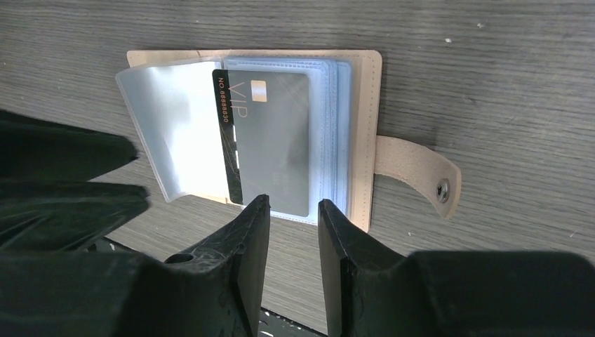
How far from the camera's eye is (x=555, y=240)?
0.467 feet

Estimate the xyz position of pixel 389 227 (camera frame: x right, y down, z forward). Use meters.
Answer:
(0.053, 0.033, 0.177)

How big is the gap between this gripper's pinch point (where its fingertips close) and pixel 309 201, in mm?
32

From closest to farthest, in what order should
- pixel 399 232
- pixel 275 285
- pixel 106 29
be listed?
pixel 399 232 < pixel 106 29 < pixel 275 285

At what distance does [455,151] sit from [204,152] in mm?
144

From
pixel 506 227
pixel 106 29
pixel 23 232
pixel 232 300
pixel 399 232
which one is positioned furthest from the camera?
pixel 106 29

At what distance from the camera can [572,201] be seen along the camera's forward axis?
0.13 meters

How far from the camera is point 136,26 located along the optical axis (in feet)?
0.62

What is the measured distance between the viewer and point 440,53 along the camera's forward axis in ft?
0.42

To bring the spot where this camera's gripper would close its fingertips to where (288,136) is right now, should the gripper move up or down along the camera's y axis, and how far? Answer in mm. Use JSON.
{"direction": "up", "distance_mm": 35}

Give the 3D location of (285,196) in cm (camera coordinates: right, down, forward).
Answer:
(-0.9, 1.6, 18.4)

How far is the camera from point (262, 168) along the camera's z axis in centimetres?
18.0

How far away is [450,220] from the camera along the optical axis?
0.524ft

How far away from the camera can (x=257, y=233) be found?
10.0 centimetres

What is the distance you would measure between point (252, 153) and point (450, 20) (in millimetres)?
116

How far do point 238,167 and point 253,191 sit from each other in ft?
0.06

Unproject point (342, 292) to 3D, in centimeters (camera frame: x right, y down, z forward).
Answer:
(1.0, 2.7, 6.6)

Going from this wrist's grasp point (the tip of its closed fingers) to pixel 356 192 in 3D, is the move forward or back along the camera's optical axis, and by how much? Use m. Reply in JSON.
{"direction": "forward", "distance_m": 0.020}

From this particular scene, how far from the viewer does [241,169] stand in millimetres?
185

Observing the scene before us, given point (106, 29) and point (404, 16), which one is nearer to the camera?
point (404, 16)

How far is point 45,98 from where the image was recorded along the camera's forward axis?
26.4 centimetres

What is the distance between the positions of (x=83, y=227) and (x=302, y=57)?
12.7 cm

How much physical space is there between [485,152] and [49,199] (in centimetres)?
18.3

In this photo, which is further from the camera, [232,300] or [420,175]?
[420,175]

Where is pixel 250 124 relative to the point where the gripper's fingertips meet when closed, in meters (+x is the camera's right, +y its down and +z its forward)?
(-0.024, -0.042, 0.019)

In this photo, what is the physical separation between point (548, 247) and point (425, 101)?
9.3 centimetres

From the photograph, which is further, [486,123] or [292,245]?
[292,245]
